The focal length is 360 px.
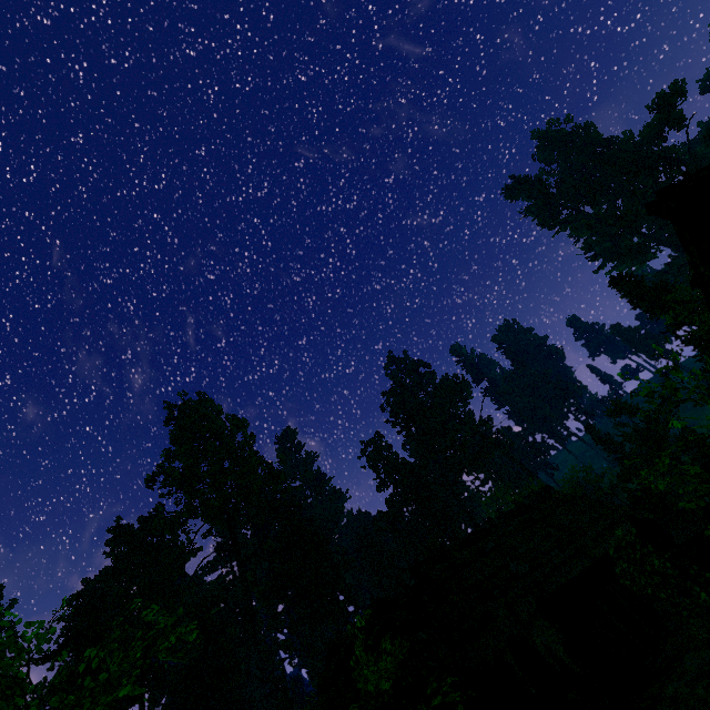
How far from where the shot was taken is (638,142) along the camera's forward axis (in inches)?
2650

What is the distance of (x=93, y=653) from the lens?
12211mm

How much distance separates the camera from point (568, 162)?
79.6m

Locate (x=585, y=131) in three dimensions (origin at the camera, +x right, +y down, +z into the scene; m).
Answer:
(48.07, -46.68, 74.12)

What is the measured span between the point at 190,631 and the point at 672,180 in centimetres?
9403

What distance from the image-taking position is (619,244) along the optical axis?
7569 cm

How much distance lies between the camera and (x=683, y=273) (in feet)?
234

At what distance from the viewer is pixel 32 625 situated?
16.0 metres

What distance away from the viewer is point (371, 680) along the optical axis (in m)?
7.76

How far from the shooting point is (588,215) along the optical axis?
245 ft

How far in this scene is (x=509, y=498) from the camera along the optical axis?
28.3 m

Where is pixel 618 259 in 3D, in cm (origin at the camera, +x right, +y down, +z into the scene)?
(5460, -1988, 7356)

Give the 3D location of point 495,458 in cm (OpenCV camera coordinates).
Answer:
(2940, 2173, 7438)

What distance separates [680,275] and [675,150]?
23921mm
